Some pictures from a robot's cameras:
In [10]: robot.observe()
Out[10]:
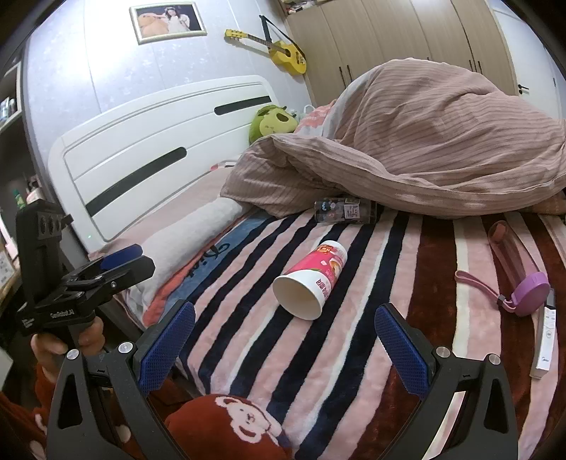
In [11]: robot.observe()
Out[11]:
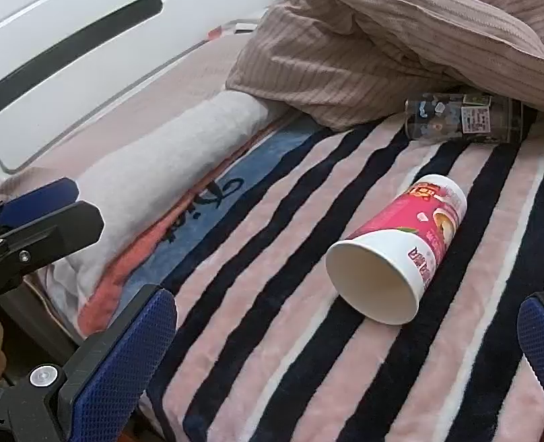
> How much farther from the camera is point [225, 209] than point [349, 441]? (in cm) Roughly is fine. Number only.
27
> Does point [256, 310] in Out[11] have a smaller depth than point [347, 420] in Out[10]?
No.
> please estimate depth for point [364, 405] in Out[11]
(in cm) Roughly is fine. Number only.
28
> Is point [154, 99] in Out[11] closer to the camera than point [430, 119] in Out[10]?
No.
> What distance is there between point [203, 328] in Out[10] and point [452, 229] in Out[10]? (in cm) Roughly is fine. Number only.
53
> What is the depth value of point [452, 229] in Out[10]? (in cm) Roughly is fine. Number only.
35
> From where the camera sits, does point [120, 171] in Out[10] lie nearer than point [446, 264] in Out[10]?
No.
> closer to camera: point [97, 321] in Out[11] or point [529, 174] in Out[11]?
point [529, 174] in Out[11]
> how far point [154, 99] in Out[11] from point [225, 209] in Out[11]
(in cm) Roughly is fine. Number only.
38
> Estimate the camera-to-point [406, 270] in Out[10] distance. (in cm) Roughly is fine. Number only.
32
